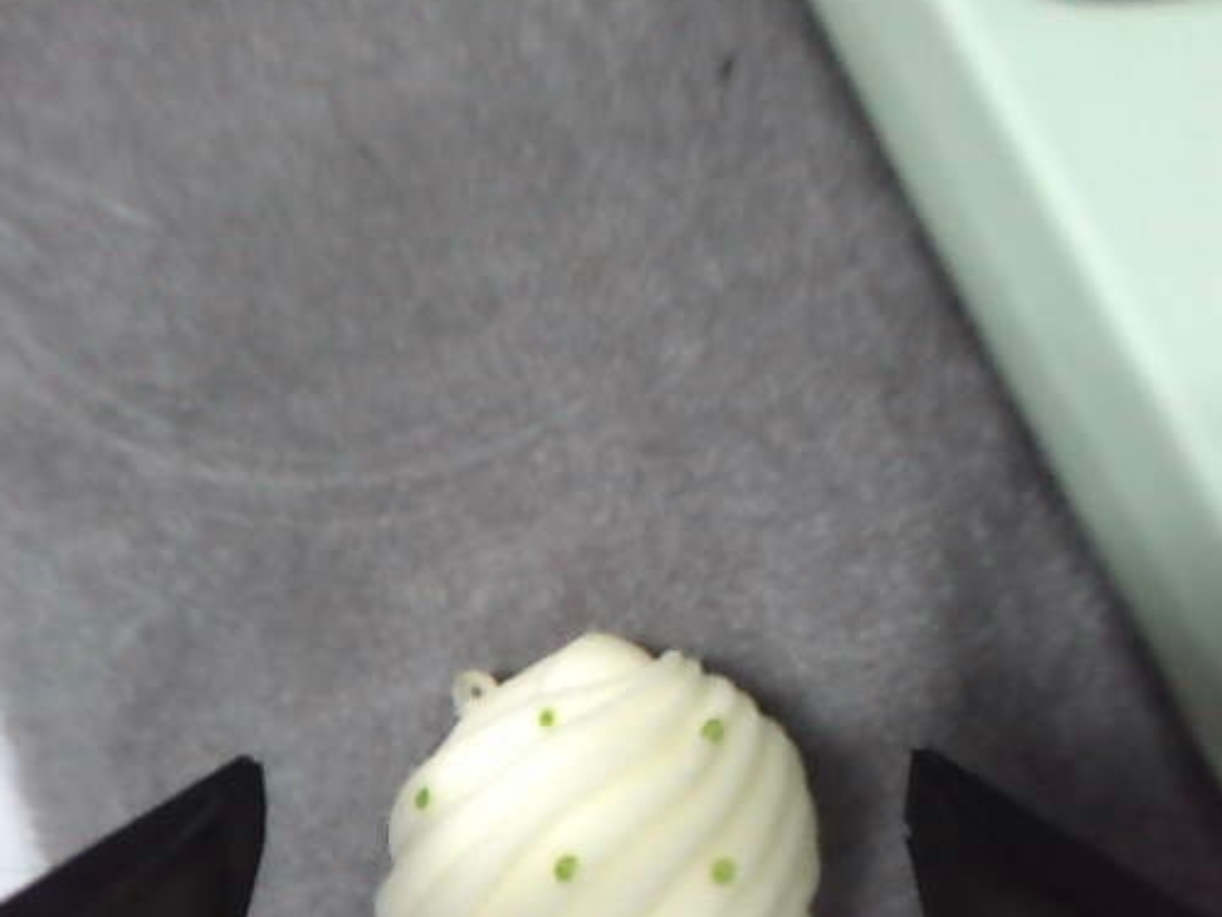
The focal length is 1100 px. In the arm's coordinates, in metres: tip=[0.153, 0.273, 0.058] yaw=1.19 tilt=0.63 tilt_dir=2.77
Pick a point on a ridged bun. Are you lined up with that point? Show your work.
Ridged bun: at (604, 861)
Going straight down, the gripper lands at: (594, 793)
Error right in the picture ~ 0.001 m
Error up in the picture ~ -0.007 m
Picture right, in the arm's axes = (cos(yaw), sin(yaw)) = (cos(1.19), sin(1.19)) = (0.372, 0.928)
Picture up, in the arm's axes = (-sin(yaw), cos(yaw)) = (-0.928, 0.372)
Move = error right * picture right + error up * picture up = 0.001 * (0.372, 0.928) + (-0.007) * (-0.928, 0.372) = (0.007, -0.002) m
Target = tip + move = (0.153, 0.273) + (0.007, -0.002) = (0.160, 0.271) m
Length of the move = sqrt(0.007**2 + (-0.002)**2) = 0.007 m
Lined up (within 0.02 m)? 0.007 < 0.02, so yes
